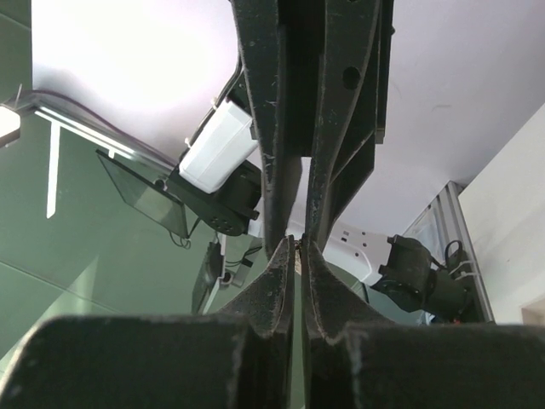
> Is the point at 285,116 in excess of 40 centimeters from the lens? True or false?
False.
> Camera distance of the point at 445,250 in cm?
59.5 centimeters.
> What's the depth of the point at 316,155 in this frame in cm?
15.3 centimeters.
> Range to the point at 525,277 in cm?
43.8 centimeters.
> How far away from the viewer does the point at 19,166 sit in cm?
124.1 centimeters.
